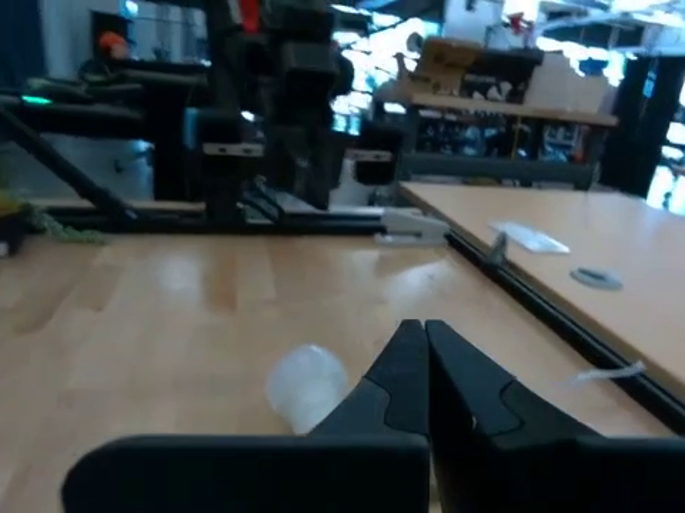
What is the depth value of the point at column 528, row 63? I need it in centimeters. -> 250.8 centimeters.
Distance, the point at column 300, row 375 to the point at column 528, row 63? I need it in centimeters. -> 269.2 centimeters.
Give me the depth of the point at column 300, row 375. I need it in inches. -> 12.9 inches.
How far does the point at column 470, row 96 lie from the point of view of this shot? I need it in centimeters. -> 259.0 centimeters.
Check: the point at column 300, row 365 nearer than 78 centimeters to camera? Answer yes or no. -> Yes.
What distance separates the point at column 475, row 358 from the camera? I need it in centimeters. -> 8.2 centimeters.
